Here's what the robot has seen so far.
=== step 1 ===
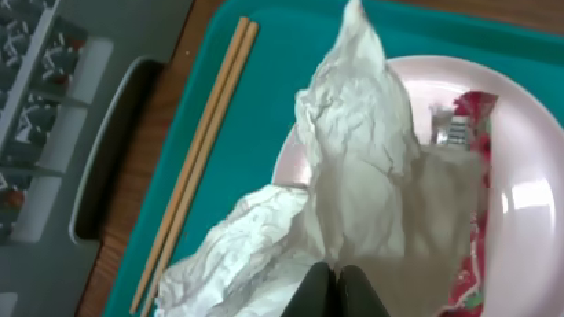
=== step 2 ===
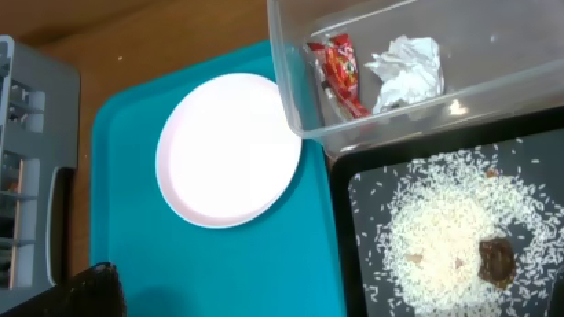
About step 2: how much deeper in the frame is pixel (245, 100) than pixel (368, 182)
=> 8.4 cm more distance.
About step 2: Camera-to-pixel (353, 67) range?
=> Approximately 49.8 cm.
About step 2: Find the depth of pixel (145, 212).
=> Estimated at 57.3 cm.
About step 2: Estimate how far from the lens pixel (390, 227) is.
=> The camera is 45.0 cm from pixel (390, 227).
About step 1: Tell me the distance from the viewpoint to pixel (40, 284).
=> It's 35.5 cm away.
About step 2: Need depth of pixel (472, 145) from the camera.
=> Somewhere near 43.4 cm.
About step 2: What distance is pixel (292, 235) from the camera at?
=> Depth: 49.0 cm.
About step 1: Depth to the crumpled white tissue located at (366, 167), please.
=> Depth: 11.7 cm.
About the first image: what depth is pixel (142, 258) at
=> About 35.8 cm.
